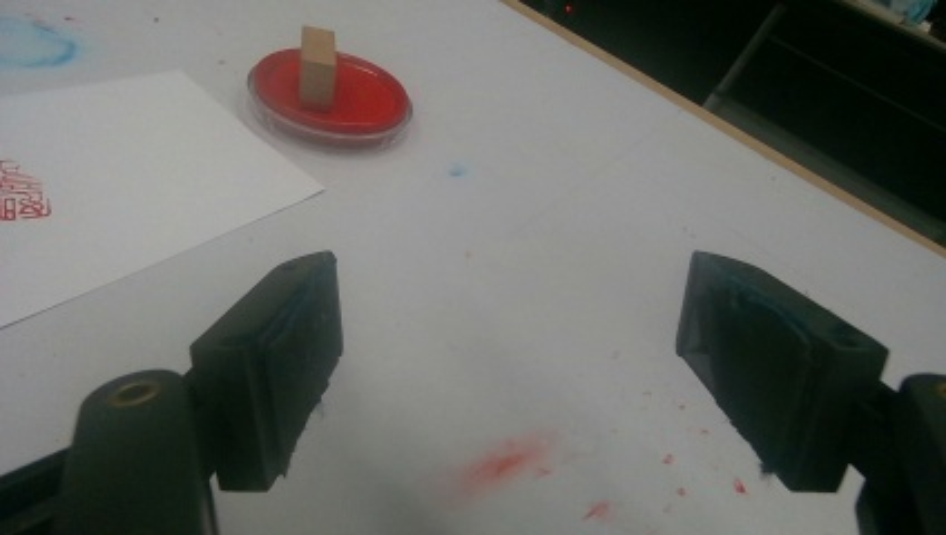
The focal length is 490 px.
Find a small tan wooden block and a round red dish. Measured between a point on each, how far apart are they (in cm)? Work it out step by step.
Small tan wooden block: pixel (317, 70), depth ≈ 21.8 cm
Round red dish: pixel (367, 117), depth ≈ 23.5 cm
Difference in the image plane ≈ 2.5 cm
Depth difference = 23.5 - 21.8 = 1.7 cm
Distance = √(difference in the image plane² + depth difference²) = √(2.5² + 1.7²) = 3.0 cm
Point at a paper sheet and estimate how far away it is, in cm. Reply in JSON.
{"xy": [139, 172], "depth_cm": 18.7}
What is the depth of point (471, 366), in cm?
17.2
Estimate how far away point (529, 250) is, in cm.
22.5
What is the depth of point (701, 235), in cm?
28.3
